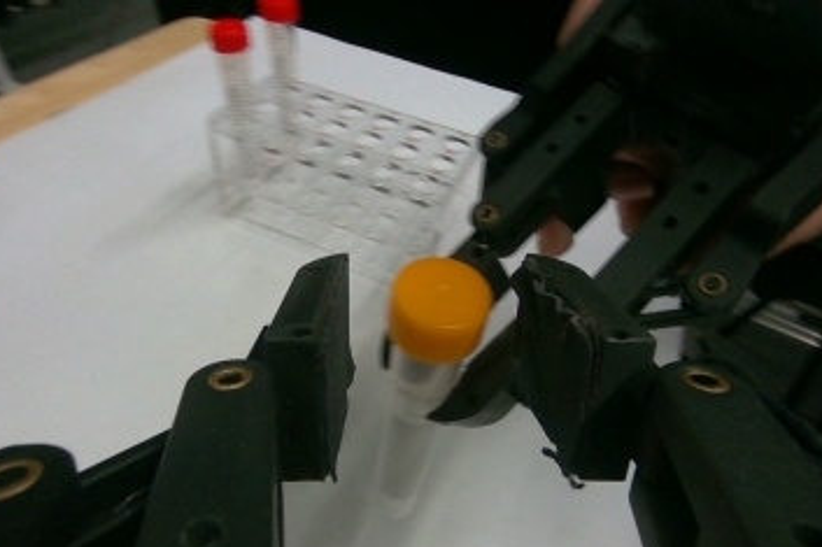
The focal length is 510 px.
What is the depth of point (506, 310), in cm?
30.5
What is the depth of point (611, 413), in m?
0.07
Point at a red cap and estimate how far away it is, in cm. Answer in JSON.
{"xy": [229, 36], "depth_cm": 26.1}
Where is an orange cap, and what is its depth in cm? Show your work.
Location: (441, 292)
Opposite edges: (420, 360), (453, 261)
Apparent size = √((453 - 420)² + (360 - 261)²) = 104 px
Physical size ≈ 2.3 cm
Depth = focal length × physical size / apparent size = 510 × 2.3 / 104 = 11.3 cm
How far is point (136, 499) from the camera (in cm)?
6.6
